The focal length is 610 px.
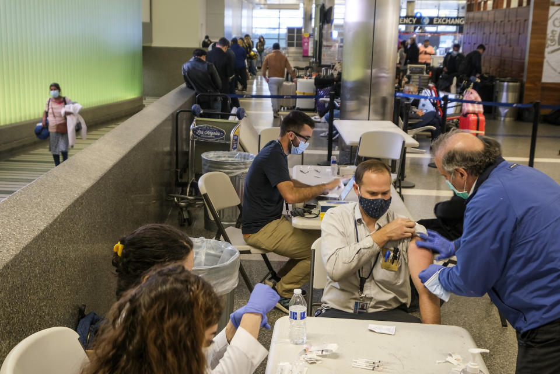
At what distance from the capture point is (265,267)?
16.8ft

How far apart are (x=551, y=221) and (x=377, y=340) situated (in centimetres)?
79

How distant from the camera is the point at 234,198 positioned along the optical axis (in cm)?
465

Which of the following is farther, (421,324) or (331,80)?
(331,80)

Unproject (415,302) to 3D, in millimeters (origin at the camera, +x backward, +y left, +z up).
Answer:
(-4297, -953, -814)

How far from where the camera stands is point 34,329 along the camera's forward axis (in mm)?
2287

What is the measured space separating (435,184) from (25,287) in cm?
667

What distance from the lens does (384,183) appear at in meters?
3.20

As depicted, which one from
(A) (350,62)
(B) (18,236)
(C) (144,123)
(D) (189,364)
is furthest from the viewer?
(A) (350,62)

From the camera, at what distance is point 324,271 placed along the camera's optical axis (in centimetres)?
329

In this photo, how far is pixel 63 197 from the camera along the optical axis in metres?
2.78

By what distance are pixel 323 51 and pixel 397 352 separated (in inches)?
624

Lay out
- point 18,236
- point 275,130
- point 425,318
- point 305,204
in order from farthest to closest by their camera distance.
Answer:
1. point 275,130
2. point 305,204
3. point 425,318
4. point 18,236

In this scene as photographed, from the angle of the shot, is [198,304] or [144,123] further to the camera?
[144,123]

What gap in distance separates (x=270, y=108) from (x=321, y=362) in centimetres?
1390

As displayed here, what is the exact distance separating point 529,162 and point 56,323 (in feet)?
25.0

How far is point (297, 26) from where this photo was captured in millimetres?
49688

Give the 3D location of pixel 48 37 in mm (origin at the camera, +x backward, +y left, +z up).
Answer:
(-9805, 3720, 2400)

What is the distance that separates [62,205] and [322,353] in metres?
1.28

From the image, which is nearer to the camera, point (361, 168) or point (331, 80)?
point (361, 168)

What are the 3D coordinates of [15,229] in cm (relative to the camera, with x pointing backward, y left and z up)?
(-228, 99, -16)

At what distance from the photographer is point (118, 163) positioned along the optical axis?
3766 millimetres

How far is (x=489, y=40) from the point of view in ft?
63.3
